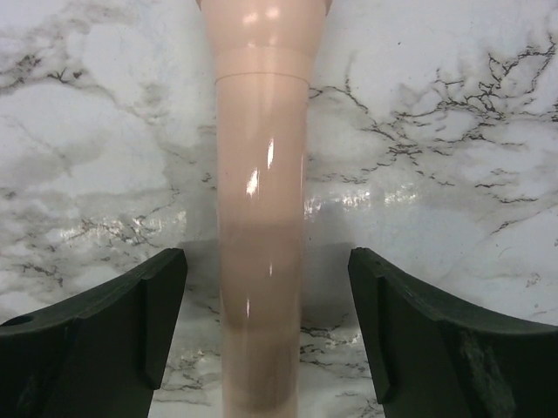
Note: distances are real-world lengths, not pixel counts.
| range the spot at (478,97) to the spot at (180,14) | 13.8 centimeters. |
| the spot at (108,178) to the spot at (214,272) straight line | 6.3 centimeters. |
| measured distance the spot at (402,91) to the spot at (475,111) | 3.5 centimeters. |
